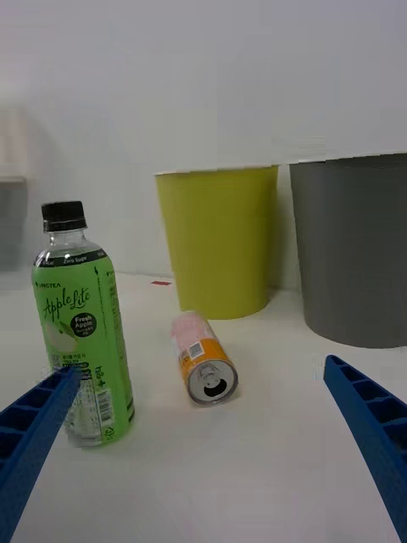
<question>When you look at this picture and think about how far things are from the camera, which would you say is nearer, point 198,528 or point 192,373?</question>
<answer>Point 198,528, it seems.</answer>
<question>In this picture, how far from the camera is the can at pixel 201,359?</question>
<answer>The can at pixel 201,359 sits about 12.5 inches away.</answer>
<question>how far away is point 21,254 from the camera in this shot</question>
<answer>I'd say 41.3 inches.</answer>
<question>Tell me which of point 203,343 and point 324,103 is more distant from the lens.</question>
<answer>Probably point 324,103.</answer>
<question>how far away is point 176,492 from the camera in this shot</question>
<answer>Depth: 9.4 inches.</answer>
